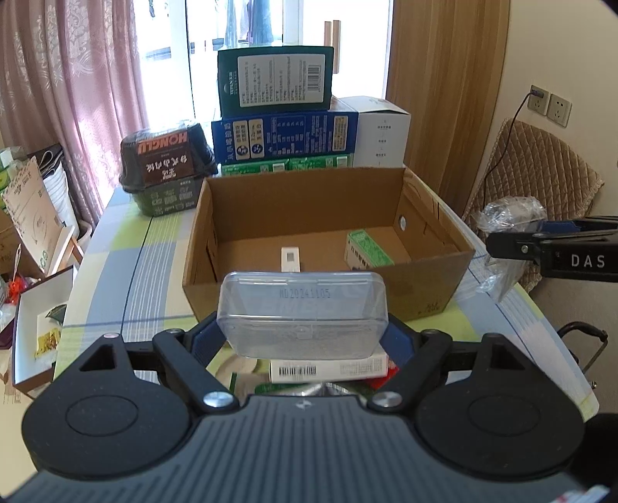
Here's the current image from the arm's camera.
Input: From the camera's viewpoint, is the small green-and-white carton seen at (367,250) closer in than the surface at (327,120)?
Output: Yes
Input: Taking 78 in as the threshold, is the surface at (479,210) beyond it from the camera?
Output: No
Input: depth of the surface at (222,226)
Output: Approx. 18.6 in
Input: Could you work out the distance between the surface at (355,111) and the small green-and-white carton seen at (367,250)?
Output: Approx. 11.3 in
